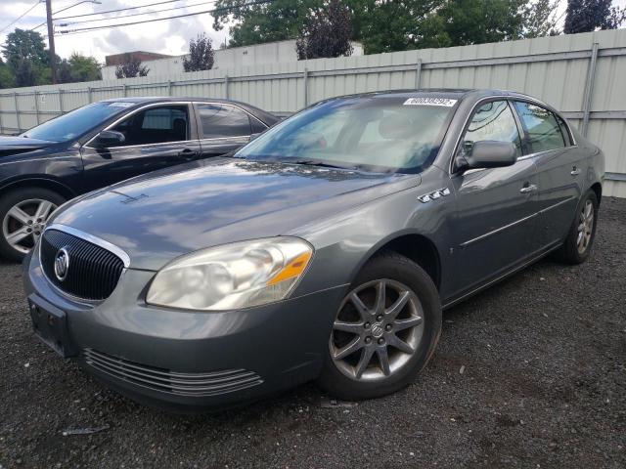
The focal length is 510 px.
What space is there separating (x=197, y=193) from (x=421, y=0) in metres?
38.9

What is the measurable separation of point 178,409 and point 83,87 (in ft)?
68.8

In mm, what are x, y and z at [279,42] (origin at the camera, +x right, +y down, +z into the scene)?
(-2179, -12413, 32844)

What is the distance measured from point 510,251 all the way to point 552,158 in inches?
38.6

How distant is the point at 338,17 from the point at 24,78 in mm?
38390

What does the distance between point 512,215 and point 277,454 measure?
2.14 m

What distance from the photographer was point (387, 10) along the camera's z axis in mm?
36812

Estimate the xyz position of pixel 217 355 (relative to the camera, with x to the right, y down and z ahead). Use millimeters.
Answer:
(-349, 442, 1859)

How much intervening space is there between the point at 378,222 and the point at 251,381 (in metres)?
0.90

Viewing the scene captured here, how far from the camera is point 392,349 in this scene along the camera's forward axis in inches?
98.8

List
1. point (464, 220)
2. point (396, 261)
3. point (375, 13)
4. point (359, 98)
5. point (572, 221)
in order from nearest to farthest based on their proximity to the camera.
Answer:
point (396, 261) < point (464, 220) < point (359, 98) < point (572, 221) < point (375, 13)

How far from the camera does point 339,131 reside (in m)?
3.35

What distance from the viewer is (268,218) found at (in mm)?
2143

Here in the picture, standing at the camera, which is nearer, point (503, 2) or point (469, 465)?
point (469, 465)

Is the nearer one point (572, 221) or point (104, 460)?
point (104, 460)

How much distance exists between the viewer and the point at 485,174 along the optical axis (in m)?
3.06

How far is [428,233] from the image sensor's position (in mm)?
2584

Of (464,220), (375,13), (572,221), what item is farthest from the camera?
(375,13)

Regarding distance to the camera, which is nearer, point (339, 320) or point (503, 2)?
point (339, 320)

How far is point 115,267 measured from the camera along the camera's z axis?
204 cm

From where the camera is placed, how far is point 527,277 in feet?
14.2

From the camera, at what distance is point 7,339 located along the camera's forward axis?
3080 mm

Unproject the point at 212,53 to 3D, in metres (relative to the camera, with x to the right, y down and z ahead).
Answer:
(-5.69, -10.30, 28.88)
